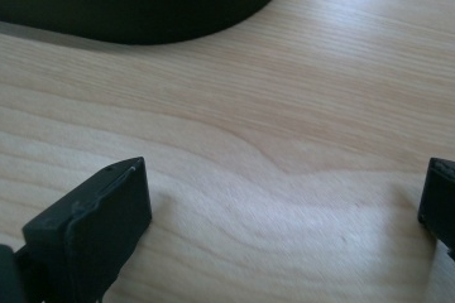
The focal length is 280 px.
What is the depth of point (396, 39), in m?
0.135
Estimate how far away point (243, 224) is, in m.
0.096
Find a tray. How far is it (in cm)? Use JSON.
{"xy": [130, 19], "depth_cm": 12.0}
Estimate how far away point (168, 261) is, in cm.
9.0
